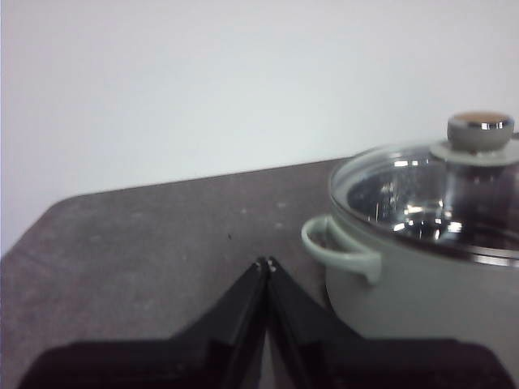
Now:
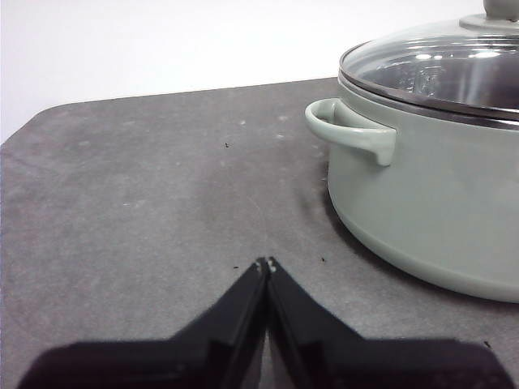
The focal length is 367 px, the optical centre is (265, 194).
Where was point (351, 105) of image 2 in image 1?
[341, 225]
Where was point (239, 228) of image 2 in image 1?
hidden
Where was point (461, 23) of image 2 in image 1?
[430, 153]
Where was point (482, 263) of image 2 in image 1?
hidden
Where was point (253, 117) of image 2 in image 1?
[253, 205]
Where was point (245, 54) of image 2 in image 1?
[244, 144]
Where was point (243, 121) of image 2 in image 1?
[244, 210]
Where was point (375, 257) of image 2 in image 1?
hidden
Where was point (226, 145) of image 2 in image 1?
[229, 236]
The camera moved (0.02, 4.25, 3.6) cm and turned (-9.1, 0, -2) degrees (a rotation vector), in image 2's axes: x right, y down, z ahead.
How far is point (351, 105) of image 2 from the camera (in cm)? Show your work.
Same point in image 1: (341, 225)
Lens distortion: small
With the camera's turn undone = (341, 225) rotated by (9.1, 0, 2) degrees = (341, 169)
Disparity in y = 169 - 105 = 64 px
Pixels from centre = 169 - 194 = -25 px
Depth = (focal length · move down - pixels from centre · move ahead) / disparity = (367 · 4.25 - (-25) · 3.6) / 64 = (1559.75 - (-90)) / 64 = 1649.75 / 64 = 25.8 cm
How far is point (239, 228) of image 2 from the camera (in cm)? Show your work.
Same point in image 1: hidden, so can't triangulate
Estimated depth ≈ 34.6 cm
